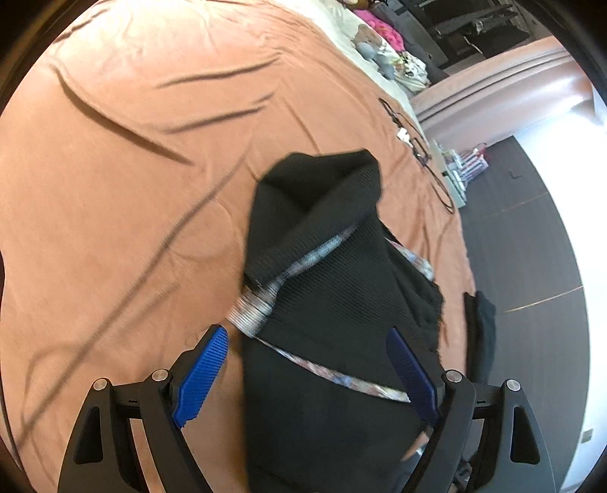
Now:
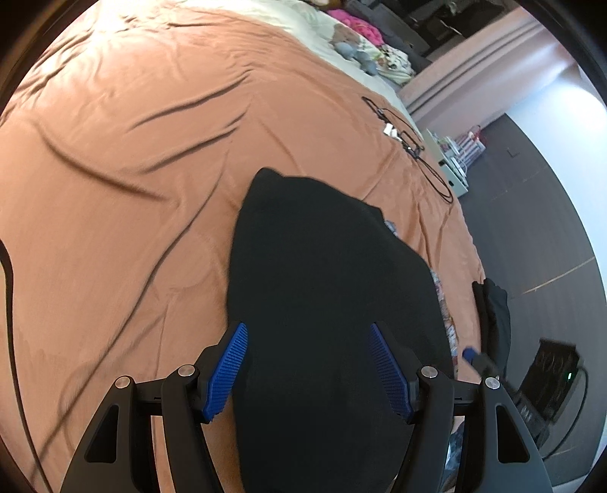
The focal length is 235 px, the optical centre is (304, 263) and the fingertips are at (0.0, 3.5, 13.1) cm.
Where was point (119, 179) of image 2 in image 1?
[142, 134]
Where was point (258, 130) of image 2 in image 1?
[285, 112]
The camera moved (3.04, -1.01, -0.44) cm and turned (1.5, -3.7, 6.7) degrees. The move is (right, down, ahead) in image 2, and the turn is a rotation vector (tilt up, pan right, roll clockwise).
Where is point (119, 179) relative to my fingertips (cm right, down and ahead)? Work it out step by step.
In image 1: (142, 134)
Lens distortion: too large to triangulate
Depth ≈ 14.5 cm
Right of the camera ≈ -15.9 cm
Down from the camera ≈ -7.2 cm
From the fingertips = (right, down, depth) − fingertips = (-15.9, -7.2, 14.5) − (0.0, 3.5, 13.1) = (-15.9, -10.7, 1.4) cm
Would closing now pinch that exact spot? no
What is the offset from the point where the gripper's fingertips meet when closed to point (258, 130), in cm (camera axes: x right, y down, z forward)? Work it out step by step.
In image 1: (285, 112)
Lens distortion: significant, but it mostly cancels in the depth
Without the rotation = (285, 112) rotated by (-1.5, 3.7, -6.7) degrees = (284, 124)
Shift in x = 284 − 258 = 26 px
Pixels from centre = 284 − 304 = -20 px
Depth = (focal length × move right − pixels from centre × move ahead) / shift = (235 × 3.04 − (-20) × (-0.44)) / 26 = (714.4 − 8.8) / 26 = 705.6 / 26 = 27.1 cm
Right of the camera ≈ -6.1 cm
Down from the camera ≈ -17.7 cm
From the fingertips = (right, down, depth) − fingertips = (-6.1, -17.7, 27.1) − (0.0, 3.5, 13.1) = (-6.1, -21.2, 14.0) cm
Would closing now pinch that exact spot? no
